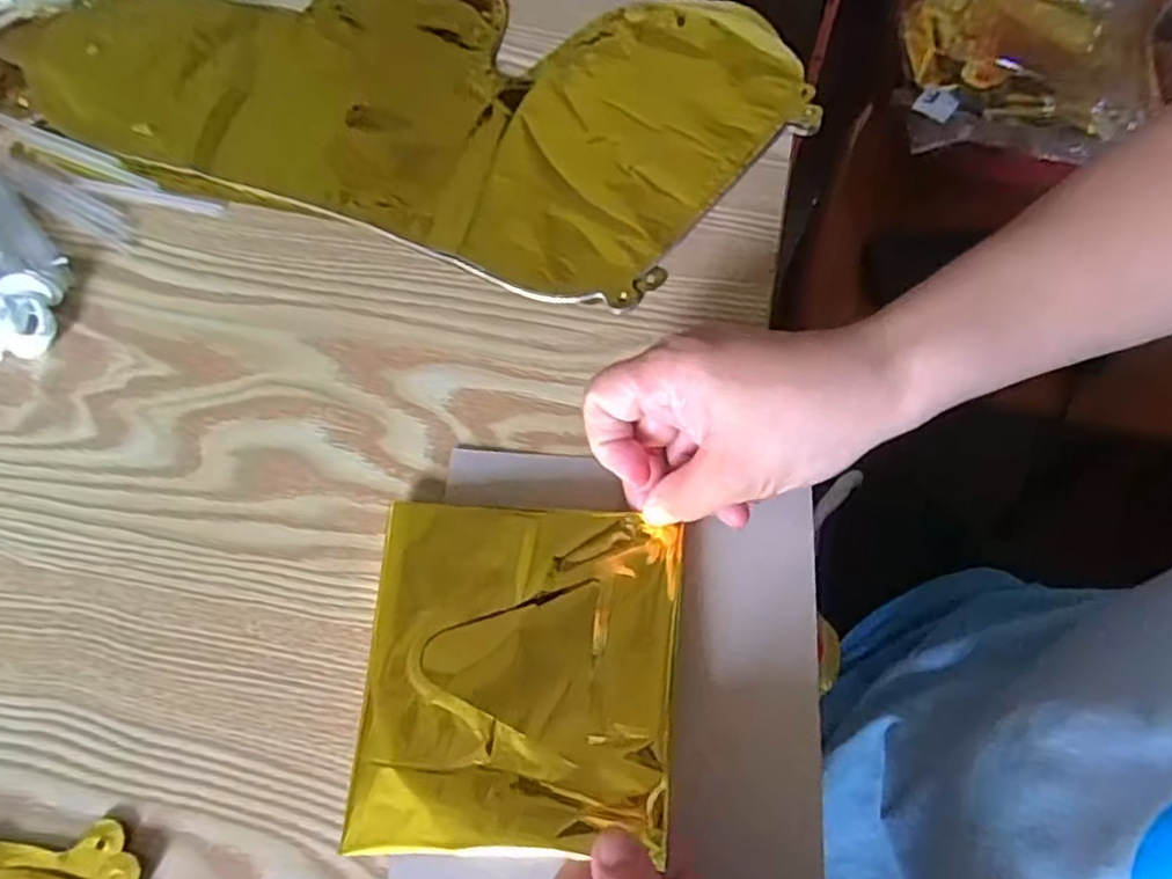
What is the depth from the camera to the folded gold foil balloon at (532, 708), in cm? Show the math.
Edges: (495, 506), (495, 854)
Actual span across the line of sight: about 13.5 cm
Apparent span = 854 - 506 = 348 px
Focal length: about 740 px
Distance = focal length * actual span / apparent span = 740 * 13.5 / 348 = 28.7 cm
